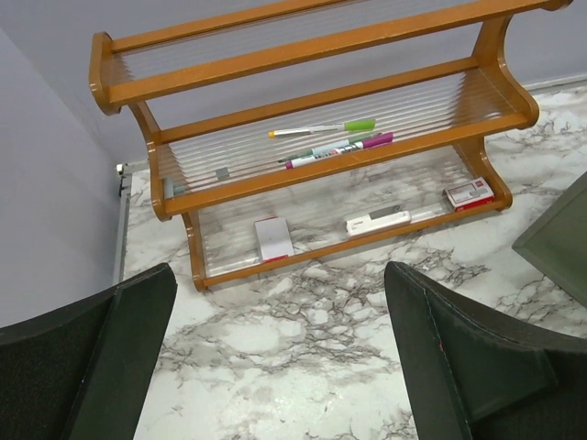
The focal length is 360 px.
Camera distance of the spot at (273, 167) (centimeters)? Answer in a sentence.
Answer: In this image, the depth of the spot at (273, 167) is roughly 45.2 cm.
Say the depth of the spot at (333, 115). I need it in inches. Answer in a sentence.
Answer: The distance between the lens and the spot at (333, 115) is 19.4 in.
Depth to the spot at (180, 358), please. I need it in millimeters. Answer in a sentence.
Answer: The spot at (180, 358) is at a depth of 494 mm.
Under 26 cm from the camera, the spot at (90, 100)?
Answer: no
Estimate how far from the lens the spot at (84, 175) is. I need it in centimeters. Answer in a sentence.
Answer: The camera is separated from the spot at (84, 175) by 59.9 cm.
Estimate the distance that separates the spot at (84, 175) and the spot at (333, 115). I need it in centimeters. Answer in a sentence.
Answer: The spot at (84, 175) and the spot at (333, 115) sit about 42.5 cm from each other.
